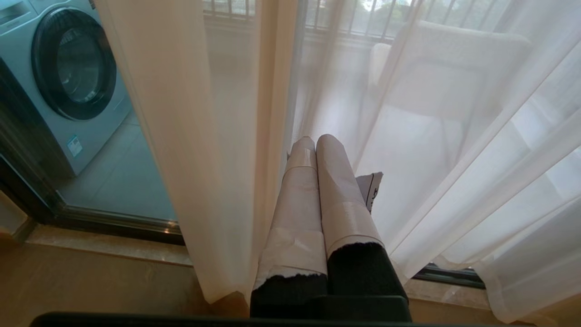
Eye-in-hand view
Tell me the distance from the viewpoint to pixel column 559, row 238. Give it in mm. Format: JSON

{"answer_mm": 803}

